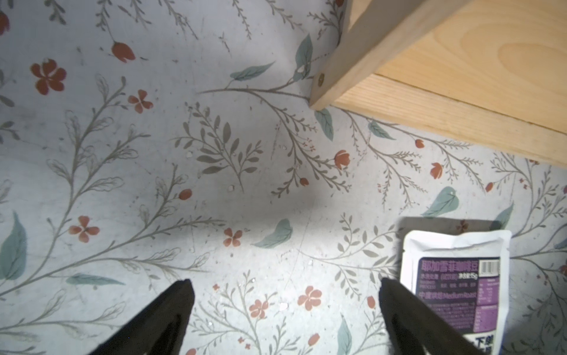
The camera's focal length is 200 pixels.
Which direction, left or right, aligns the end effector with the bag seen at (455, 269)?
right
Along the approach vector, what's the offset from the TCP to the bag seen at (455, 269)? I need it in meters. Number only.
0.048
